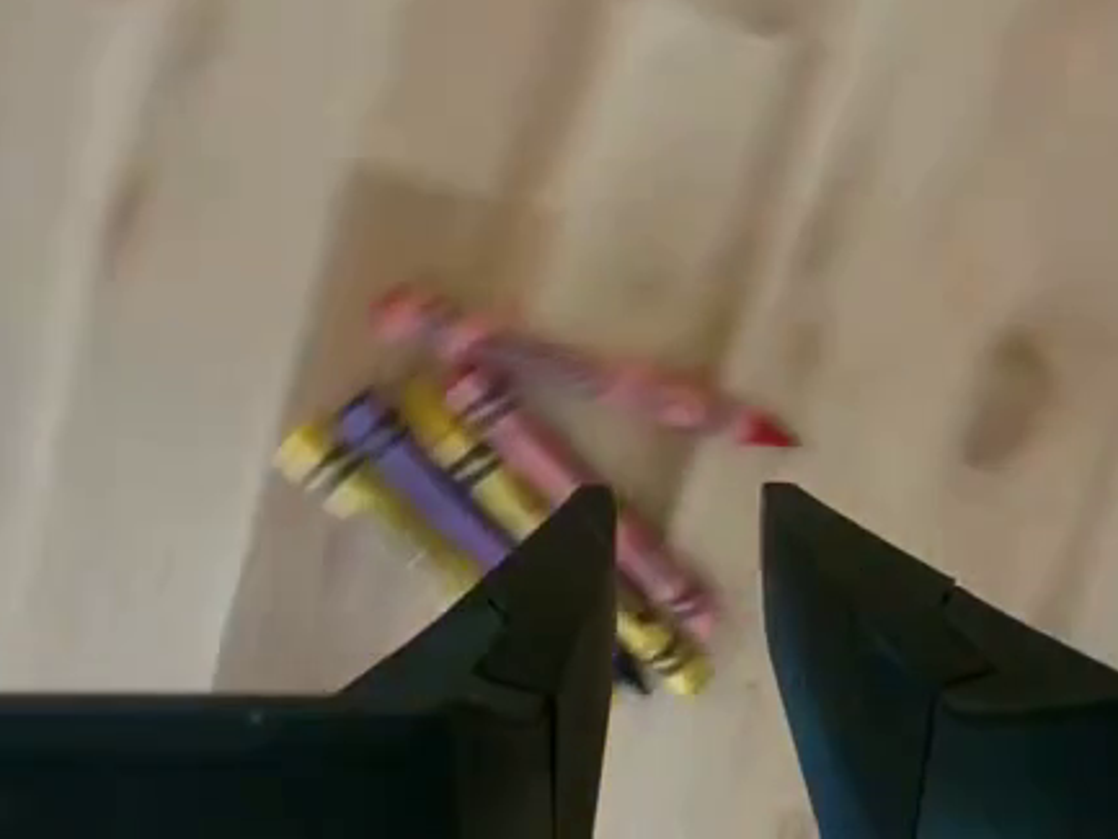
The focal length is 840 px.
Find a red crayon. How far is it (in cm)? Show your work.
Position in the image: (414, 313)
Edge pixels: (375, 304), (794, 444)
Size in pixels = sqrt((794 - 375)^2 + (444 - 304)^2) = 442 px
Physical size: about 9.6 cm
Distance = focal length * physical size / size in pixels = 840 * 9.6 / 442 = 18.2 cm
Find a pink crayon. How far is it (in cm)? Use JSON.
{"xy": [535, 453], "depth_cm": 17.9}
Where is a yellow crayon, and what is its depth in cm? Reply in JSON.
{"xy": [460, 453], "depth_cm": 18.0}
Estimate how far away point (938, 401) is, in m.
0.187
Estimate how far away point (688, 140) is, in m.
0.174
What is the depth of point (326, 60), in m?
0.167
